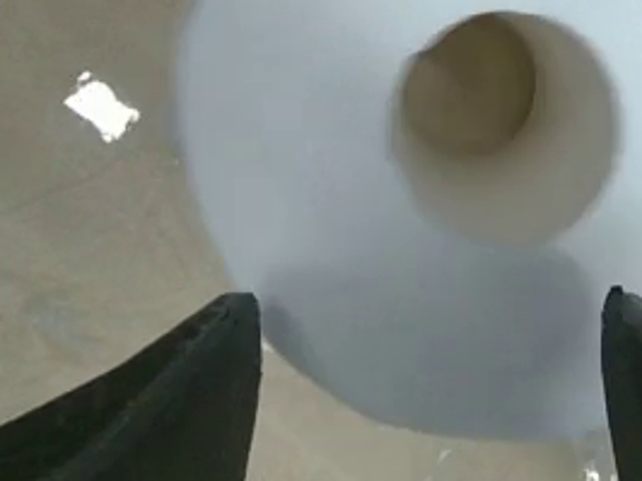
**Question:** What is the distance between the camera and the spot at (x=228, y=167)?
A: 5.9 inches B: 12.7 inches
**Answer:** A

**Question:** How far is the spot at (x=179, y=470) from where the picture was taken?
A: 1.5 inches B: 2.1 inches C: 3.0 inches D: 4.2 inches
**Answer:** D

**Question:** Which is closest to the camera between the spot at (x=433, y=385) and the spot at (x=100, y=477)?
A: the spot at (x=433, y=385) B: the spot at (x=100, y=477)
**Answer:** B

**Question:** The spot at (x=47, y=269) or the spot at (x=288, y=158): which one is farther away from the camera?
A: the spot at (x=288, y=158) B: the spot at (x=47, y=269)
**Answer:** B

